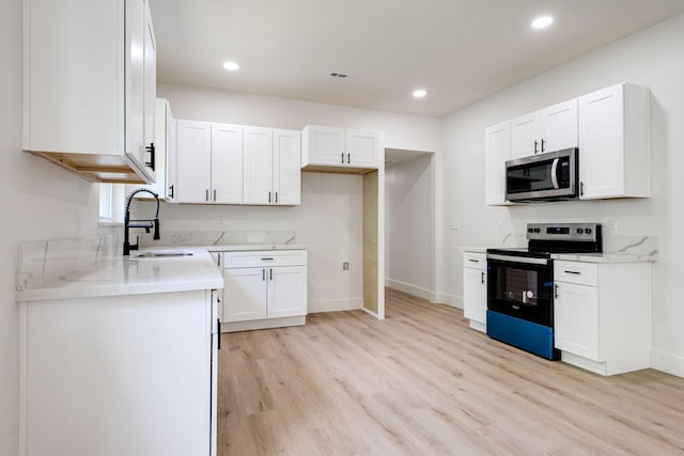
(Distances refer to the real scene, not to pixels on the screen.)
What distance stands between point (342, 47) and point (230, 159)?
168 cm

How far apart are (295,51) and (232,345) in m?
2.82

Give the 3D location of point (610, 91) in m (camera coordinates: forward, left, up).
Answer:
(2.88, -2.12, 1.08)

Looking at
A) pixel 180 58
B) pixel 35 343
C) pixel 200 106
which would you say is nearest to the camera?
pixel 35 343

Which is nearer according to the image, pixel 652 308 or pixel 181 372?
pixel 181 372

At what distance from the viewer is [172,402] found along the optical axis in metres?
1.41

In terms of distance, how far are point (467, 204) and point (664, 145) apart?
7.25 feet

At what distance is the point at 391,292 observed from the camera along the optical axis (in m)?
6.25

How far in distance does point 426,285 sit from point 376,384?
3217 millimetres

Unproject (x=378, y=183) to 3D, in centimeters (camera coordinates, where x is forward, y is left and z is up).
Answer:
(449, -45, 55)

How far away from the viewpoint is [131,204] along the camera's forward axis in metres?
3.61

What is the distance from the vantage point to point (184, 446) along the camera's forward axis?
1.43 metres

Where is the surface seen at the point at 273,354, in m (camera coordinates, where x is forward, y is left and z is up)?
(3.20, 0.61, -1.11)

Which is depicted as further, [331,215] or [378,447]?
[331,215]

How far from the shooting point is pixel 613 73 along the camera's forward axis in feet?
10.6

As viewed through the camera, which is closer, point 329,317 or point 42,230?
point 42,230

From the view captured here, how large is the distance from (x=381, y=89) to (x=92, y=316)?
3834mm

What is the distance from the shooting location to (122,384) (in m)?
1.35

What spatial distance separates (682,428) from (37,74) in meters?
3.46

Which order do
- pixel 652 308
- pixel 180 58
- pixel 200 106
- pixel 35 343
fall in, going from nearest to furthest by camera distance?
pixel 35 343
pixel 652 308
pixel 180 58
pixel 200 106

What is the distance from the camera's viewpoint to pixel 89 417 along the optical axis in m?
1.31

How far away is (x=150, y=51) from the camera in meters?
2.00

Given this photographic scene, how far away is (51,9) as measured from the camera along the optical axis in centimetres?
130
